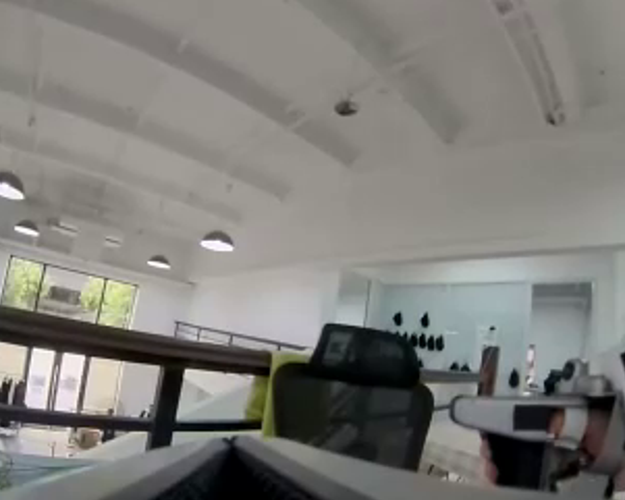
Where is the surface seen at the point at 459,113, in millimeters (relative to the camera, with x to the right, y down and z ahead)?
(1630, -1469, 3336)

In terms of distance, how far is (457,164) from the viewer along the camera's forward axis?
3794 mm

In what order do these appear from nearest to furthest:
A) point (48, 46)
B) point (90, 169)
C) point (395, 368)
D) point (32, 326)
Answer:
point (32, 326) < point (395, 368) < point (48, 46) < point (90, 169)

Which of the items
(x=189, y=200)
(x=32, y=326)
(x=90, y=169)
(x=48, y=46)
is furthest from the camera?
(x=189, y=200)

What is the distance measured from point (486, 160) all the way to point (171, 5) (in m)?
3.612

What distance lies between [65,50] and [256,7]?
2122 mm

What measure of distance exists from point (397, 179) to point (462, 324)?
248.5cm

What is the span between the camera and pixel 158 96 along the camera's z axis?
335.0 cm

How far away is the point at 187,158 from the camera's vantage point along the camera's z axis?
4231mm

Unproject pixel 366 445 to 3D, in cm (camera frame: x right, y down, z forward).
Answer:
(19.0, 57.4, 85.7)

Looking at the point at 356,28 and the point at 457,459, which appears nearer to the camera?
the point at 457,459

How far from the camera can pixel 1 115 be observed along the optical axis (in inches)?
108.07

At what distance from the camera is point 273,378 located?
865 millimetres

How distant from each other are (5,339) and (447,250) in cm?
382.9

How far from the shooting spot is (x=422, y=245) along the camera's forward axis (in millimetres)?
3798

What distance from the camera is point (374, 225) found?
436.0cm

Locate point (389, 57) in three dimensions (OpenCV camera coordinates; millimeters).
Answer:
(776, -1767, 2786)

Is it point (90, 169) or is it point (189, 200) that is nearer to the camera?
point (90, 169)

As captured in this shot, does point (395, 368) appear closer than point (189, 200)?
Yes

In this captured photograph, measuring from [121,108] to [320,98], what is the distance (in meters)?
2.528

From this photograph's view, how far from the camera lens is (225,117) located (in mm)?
3765

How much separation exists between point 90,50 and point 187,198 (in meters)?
2.942

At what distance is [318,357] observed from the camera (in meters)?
0.902
